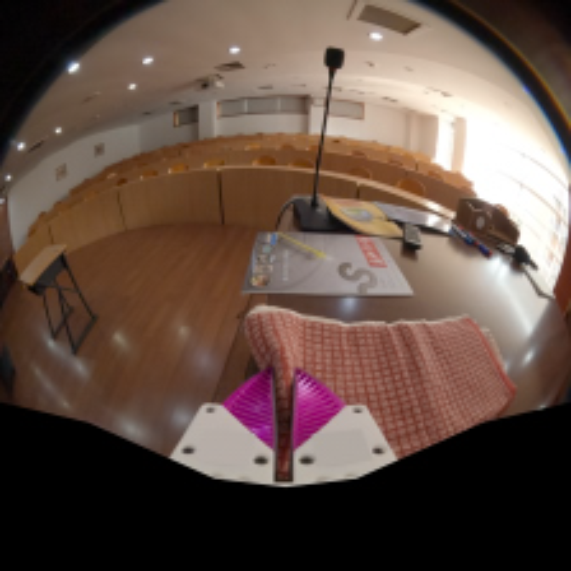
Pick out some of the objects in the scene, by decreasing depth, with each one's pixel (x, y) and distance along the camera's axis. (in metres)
1. black desk microphone: [309, 212]; 0.531 m
2. black remote control: [411, 235]; 0.486 m
3. gray magazine: [279, 261]; 0.401 m

